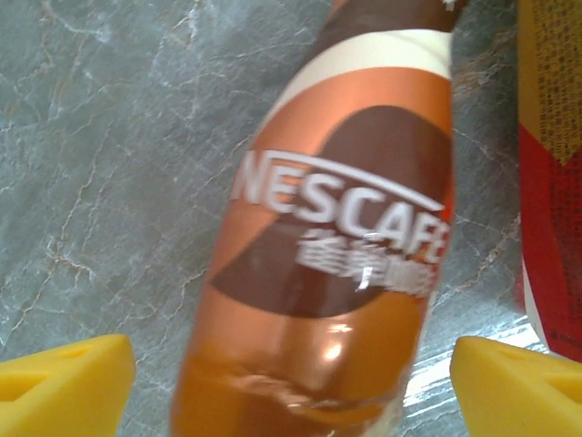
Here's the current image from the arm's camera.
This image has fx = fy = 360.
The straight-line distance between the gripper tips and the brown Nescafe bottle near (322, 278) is 3 cm.
